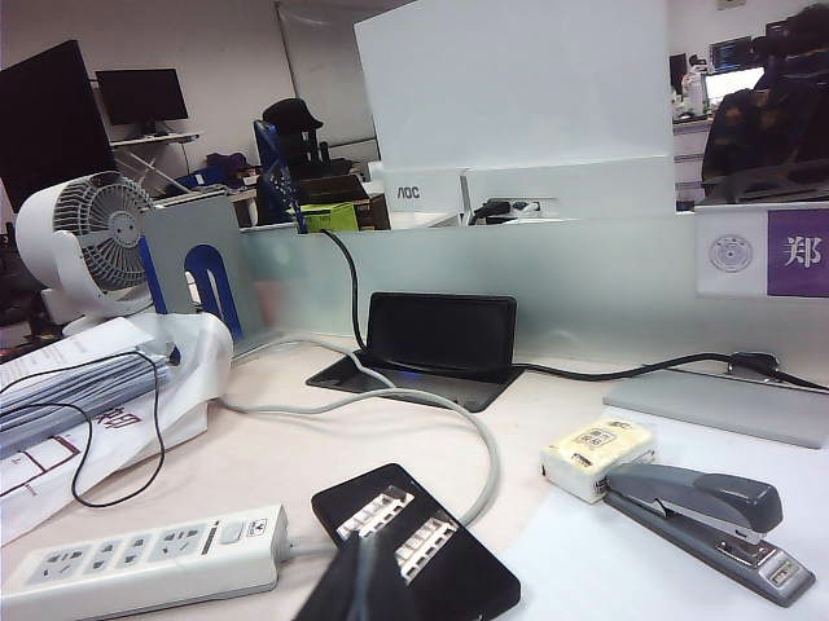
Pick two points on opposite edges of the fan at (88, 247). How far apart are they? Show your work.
Real span ≈ 23.6 cm
Edge pixels: (79, 178), (97, 316)
Span in pixels = √((97 − 79)² + (316 − 178)²) = 139 px
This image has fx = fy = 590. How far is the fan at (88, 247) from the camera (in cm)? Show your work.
Depth = focal length × real span ÷ span in pixels = 590 × 23.6 ÷ 139 = 100.2 cm
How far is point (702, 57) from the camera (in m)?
3.817
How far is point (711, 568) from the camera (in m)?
0.368
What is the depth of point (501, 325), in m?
0.699
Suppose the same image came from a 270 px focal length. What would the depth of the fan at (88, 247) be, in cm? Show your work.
Depth = focal length × real span ÷ span in pixels = 270 × 23.6 ÷ 139 = 45.8 cm
